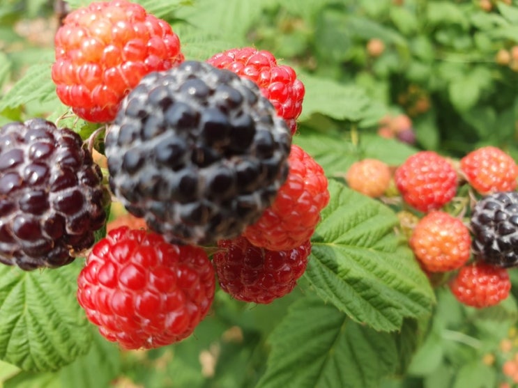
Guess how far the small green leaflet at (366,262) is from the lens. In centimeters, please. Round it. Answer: The estimated depth of the small green leaflet at (366,262) from the camera is 13 cm.
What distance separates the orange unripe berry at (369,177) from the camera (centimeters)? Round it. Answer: The camera is separated from the orange unripe berry at (369,177) by 15 cm.
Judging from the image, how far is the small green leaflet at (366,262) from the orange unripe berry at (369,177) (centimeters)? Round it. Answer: distance from the small green leaflet at (366,262) to the orange unripe berry at (369,177) is roughly 3 cm
